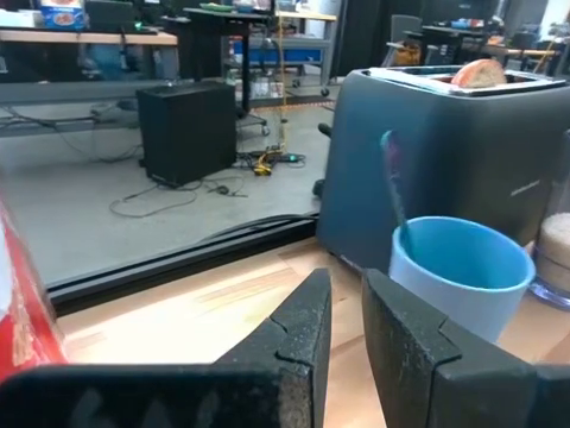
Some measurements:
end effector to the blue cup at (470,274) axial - 13.2 centimeters
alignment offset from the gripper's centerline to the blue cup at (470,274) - 9.5 centimeters right, 6.7 centimeters down
